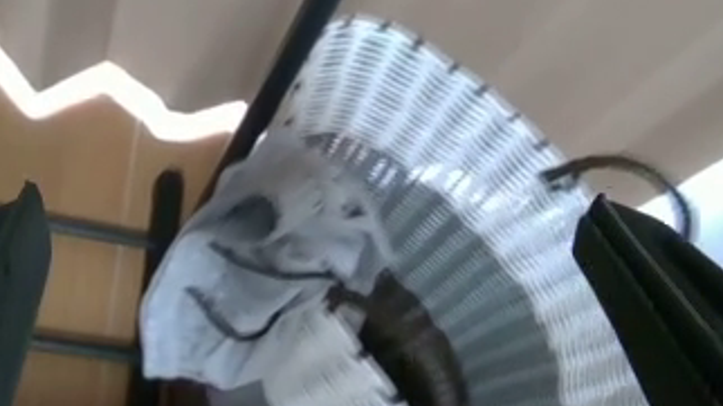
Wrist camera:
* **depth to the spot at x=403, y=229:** 87.8 centimetres
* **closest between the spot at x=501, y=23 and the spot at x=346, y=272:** the spot at x=346, y=272
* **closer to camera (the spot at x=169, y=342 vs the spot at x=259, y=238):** the spot at x=259, y=238
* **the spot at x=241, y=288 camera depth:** 50.1 centimetres
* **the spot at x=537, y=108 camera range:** 110.7 centimetres
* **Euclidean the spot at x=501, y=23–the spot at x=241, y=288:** 60.2 centimetres
